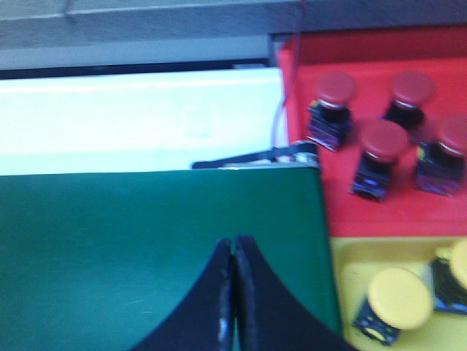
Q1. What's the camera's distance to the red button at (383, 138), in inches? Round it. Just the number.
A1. 12

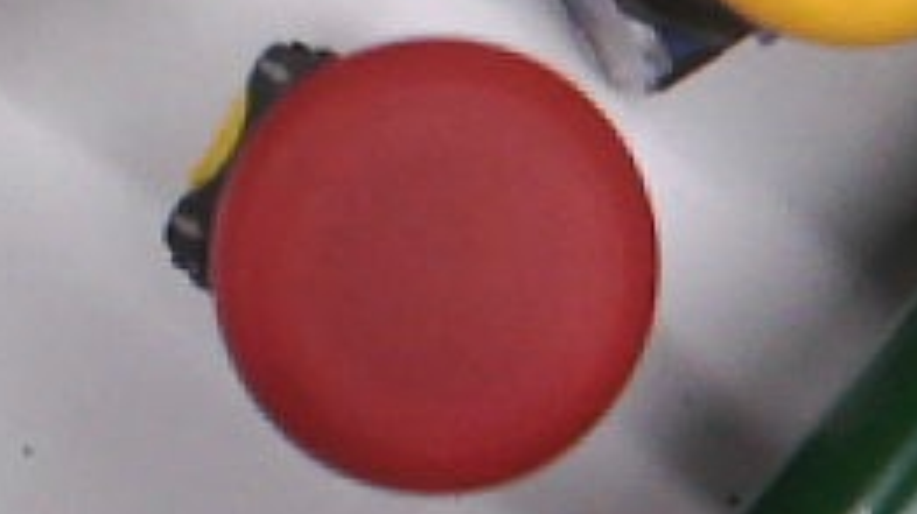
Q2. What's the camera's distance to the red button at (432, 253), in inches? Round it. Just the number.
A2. 6

